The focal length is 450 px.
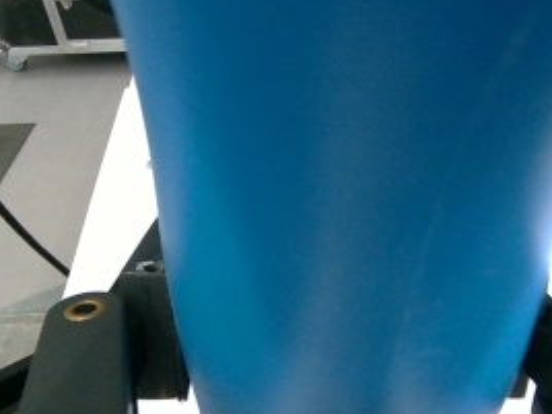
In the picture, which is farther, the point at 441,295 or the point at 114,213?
the point at 114,213

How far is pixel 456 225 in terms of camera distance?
0.048 meters

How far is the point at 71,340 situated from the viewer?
0.066 metres

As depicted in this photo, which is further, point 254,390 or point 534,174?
point 254,390

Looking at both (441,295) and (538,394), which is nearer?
(441,295)

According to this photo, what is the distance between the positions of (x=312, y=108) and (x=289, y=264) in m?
0.019

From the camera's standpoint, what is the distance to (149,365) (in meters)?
0.082

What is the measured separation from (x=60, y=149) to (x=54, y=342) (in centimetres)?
168.8

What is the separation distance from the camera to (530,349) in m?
0.080

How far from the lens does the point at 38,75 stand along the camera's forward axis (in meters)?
1.982

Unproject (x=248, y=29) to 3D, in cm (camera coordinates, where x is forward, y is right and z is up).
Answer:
(3.8, -0.2, 1.5)

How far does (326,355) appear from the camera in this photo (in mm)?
59

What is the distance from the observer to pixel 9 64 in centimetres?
198.9

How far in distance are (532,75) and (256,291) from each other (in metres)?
0.037

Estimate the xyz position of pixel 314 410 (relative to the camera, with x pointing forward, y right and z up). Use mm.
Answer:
(66, 6, -30)

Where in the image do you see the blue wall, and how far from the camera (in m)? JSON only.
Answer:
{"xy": [371, 194], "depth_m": 0.045}

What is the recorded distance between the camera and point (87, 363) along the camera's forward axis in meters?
0.062

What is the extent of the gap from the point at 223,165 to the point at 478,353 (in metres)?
0.045
